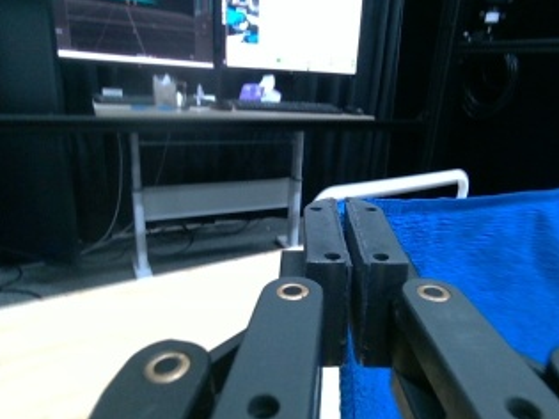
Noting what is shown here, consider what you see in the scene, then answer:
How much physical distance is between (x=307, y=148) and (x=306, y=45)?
0.781m

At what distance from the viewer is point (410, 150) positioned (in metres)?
1.595

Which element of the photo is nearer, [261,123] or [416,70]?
[261,123]

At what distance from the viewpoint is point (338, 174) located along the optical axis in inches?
99.67

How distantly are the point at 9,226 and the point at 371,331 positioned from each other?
1.840 m

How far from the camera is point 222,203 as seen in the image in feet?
5.974

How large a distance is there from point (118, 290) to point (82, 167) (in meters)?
1.549

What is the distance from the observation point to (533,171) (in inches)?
49.83

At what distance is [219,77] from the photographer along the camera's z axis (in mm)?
1967

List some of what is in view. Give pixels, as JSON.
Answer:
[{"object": "desk", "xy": [219, 110]}]

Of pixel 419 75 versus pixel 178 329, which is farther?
pixel 419 75

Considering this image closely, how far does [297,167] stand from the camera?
1873 mm

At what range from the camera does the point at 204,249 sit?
1.975 meters

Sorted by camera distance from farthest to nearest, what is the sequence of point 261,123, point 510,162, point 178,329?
point 510,162, point 261,123, point 178,329

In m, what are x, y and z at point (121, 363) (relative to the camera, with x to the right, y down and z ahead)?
(-0.142, 0.139, 0.356)

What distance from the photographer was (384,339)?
3.17 inches

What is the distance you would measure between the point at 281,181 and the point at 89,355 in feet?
5.236

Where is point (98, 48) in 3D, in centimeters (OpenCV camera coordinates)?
(-62.9, -56.1, 137.7)
